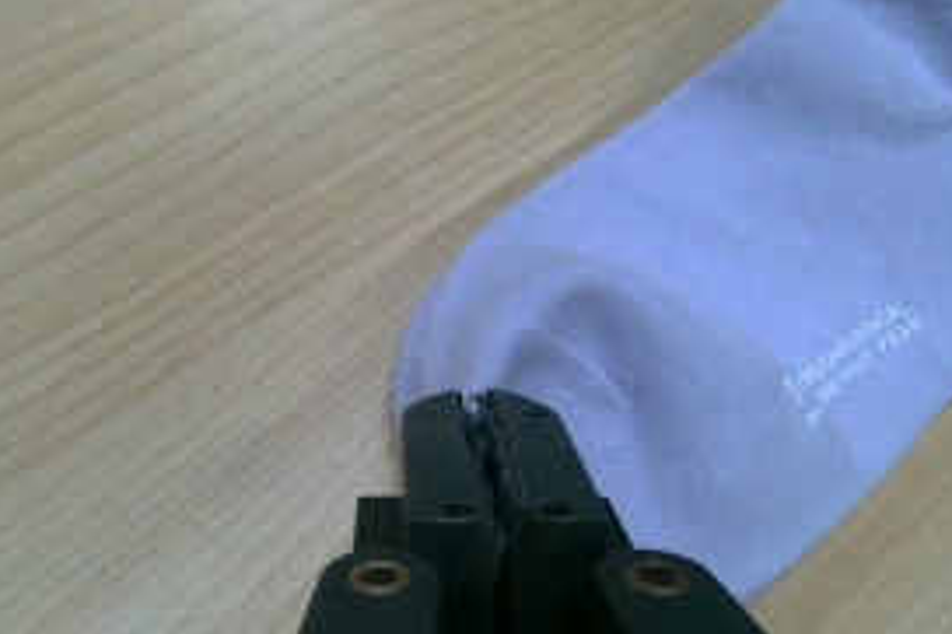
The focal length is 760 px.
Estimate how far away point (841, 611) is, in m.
0.134
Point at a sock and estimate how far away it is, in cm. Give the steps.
Location: (764, 281)
Edge pixels: (679, 89), (934, 415)
Size in pixels = sqrt((934 - 679)**2 + (415 - 89)**2) = 414 px
True size ~ 8.3 cm
Distance = focal length * true size / size in pixels = 760 * 8.3 / 414 = 15.2 cm
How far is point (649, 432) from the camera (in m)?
0.117
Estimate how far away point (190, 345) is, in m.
0.145
